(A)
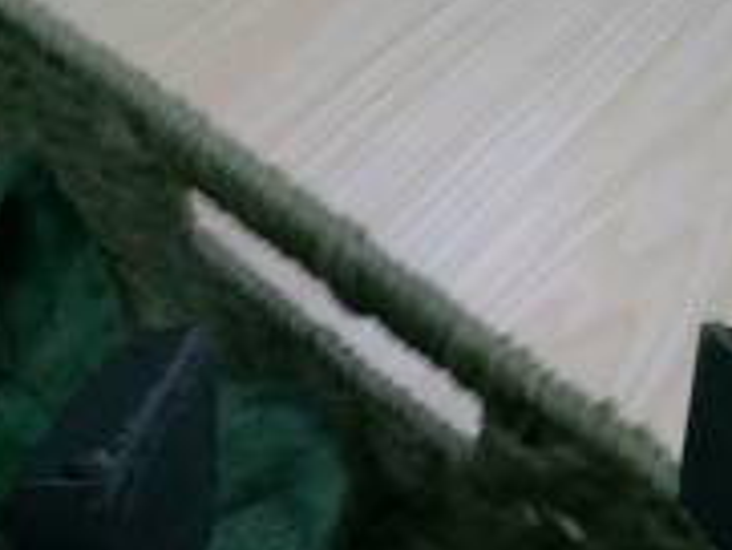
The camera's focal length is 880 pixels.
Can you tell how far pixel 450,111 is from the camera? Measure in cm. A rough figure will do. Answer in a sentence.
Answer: I'd estimate 32cm.
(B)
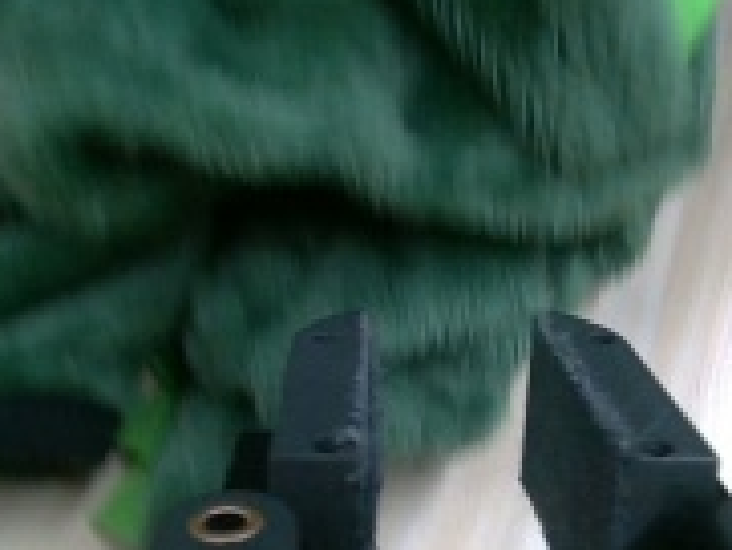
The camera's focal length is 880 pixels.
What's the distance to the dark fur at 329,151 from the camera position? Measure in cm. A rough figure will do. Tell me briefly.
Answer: About 14cm from the camera.
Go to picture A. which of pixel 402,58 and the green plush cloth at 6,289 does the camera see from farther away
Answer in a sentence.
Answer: Pixel 402,58 is the farther one.
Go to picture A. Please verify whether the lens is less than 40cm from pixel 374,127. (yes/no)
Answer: yes
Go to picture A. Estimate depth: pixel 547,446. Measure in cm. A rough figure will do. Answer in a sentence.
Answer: It's roughly 14cm from the lens.
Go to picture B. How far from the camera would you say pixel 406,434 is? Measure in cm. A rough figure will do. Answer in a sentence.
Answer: The camera is 15cm from pixel 406,434.
